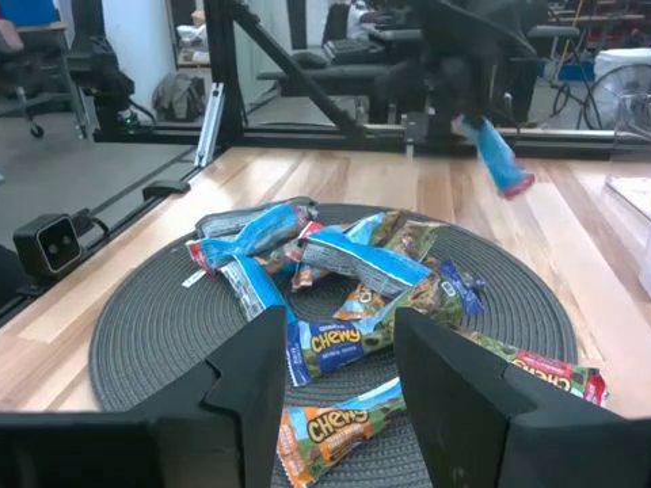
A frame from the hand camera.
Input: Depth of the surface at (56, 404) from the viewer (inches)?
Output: 10.8
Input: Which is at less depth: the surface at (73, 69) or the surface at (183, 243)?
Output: surface at (183, 243)
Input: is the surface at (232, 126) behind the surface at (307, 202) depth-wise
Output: Yes.
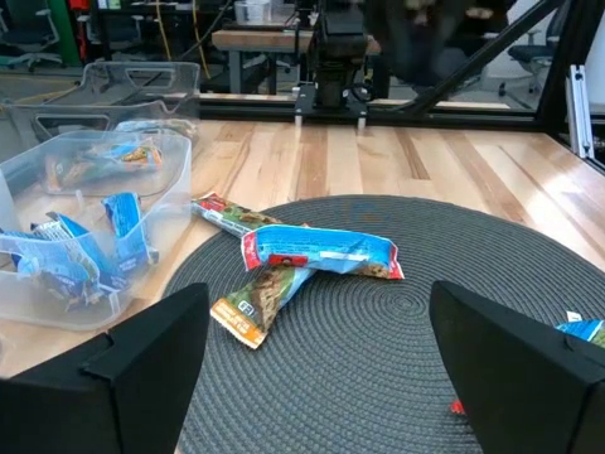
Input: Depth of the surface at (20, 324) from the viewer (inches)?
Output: 11.4
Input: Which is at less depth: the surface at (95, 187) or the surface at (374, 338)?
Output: surface at (374, 338)
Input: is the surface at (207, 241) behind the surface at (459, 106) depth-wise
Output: No.
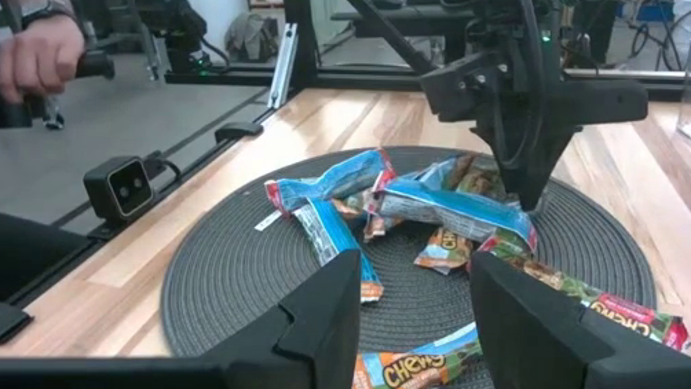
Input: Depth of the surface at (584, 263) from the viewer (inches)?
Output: 12.6
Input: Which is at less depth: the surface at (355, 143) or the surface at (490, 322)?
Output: surface at (490, 322)
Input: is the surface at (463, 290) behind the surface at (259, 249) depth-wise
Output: No.
